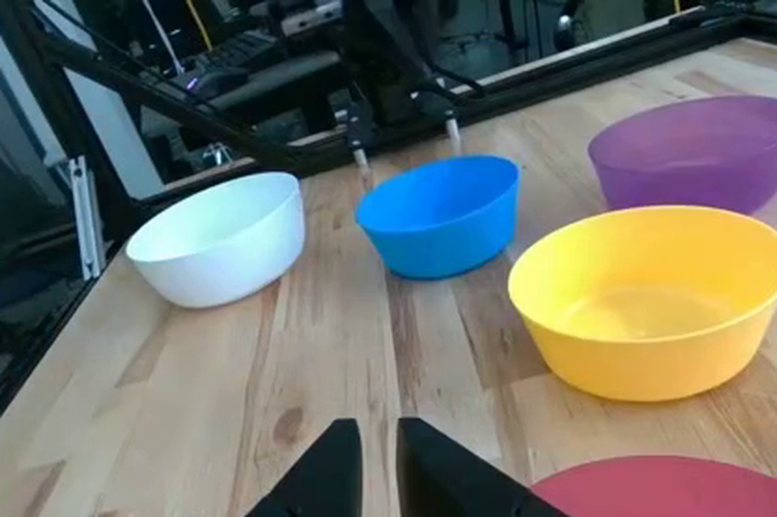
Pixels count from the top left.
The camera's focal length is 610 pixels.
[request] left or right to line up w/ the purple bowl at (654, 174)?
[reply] Right, as far as I can tell.
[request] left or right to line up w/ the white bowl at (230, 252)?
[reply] Left, as far as I can tell.
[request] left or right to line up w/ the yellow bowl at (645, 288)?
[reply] Right, as far as I can tell.
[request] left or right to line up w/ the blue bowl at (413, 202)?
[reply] Right, as far as I can tell.
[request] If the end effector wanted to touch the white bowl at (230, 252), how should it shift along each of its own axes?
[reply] Measured from the fingertips in the end effector's frame, the white bowl at (230, 252) lies 3.6 in to the left, 1.9 in down and 14.6 in forward.
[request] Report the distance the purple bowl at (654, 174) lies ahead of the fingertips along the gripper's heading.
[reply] The purple bowl at (654, 174): 11.3 in.
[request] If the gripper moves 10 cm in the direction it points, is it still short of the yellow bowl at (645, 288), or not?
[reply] yes
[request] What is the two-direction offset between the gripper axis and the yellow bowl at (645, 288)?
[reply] Shift 6.4 in to the right and 1.5 in down.
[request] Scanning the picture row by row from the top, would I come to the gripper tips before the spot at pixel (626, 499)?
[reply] Yes.
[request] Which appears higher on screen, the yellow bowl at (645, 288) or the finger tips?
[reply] In the image, the yellow bowl at (645, 288) appears higher than the finger tips.
